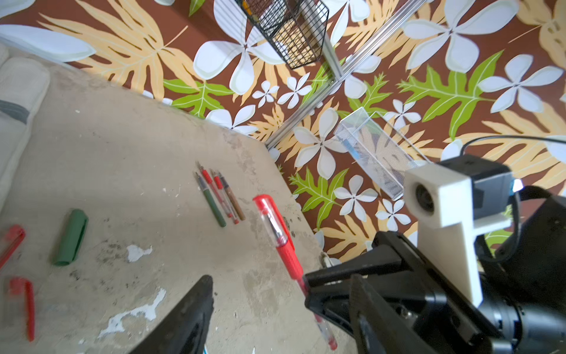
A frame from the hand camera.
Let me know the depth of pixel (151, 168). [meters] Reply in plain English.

Estimated at 0.347 metres.

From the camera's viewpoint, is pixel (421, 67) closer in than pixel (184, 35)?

No.

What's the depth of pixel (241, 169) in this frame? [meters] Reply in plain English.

Roughly 0.577 metres.

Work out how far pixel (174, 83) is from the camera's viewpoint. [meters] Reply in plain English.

I'd estimate 0.487 metres.

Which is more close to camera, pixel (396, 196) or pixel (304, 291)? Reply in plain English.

The nearer one is pixel (304, 291).

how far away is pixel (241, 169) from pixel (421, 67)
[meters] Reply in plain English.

Somewhere around 0.650 metres.

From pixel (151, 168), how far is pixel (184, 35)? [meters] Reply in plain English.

Roughly 0.277 metres in a straight line.

